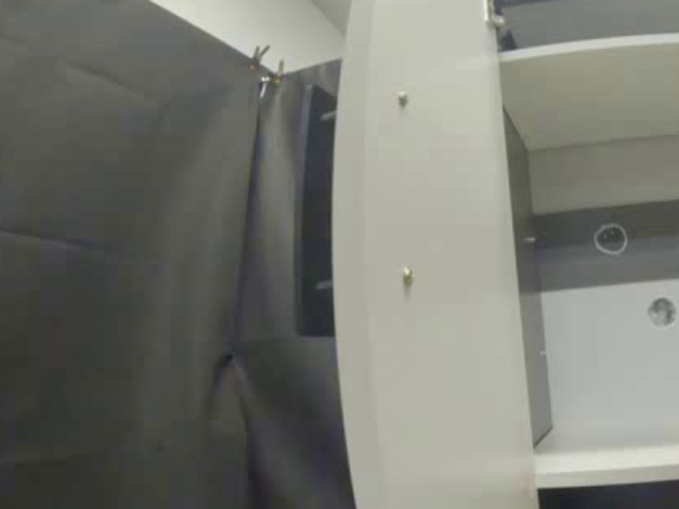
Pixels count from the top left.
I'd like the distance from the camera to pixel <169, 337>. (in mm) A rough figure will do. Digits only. 1049
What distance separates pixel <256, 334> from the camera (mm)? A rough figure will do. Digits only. 1120
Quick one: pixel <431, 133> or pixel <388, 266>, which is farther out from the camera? pixel <431, 133>
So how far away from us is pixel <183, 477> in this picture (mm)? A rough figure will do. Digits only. 931
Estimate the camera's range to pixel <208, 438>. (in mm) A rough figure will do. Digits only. 1002
